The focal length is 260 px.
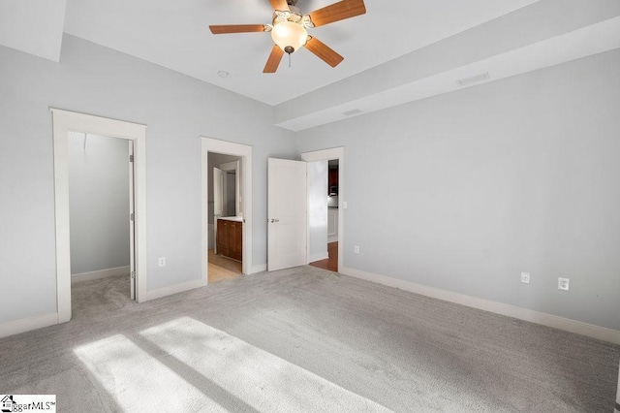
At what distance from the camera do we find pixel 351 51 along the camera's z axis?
3029 millimetres

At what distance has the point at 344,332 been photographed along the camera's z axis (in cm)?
256

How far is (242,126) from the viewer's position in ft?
14.2

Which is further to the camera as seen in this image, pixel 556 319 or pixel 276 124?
pixel 276 124

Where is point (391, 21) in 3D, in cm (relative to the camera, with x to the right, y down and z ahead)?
(78, -177, 253)

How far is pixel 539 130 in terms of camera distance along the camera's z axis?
8.96ft

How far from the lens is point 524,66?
2668 millimetres

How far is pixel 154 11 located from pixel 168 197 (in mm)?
2045

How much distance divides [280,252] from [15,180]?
3.41m

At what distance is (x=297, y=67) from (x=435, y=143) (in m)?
2.05

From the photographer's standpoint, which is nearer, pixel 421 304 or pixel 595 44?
pixel 595 44

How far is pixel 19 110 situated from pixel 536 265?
5351 millimetres

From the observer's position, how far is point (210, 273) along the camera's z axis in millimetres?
4512

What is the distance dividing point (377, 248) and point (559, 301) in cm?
209

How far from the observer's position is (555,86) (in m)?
2.63

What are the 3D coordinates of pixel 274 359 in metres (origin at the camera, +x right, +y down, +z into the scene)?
(-0.29, 1.23, 2.13)

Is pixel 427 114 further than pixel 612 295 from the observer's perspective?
Yes

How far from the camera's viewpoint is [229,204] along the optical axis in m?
6.32

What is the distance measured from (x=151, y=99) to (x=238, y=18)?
1622mm

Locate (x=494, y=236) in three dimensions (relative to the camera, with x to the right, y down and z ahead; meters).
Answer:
(2.12, 0.34, 3.04)

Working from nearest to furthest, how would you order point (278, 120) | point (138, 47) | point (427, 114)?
point (138, 47), point (427, 114), point (278, 120)

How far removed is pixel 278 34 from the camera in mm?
2133

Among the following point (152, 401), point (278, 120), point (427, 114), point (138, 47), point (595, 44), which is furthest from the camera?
point (278, 120)
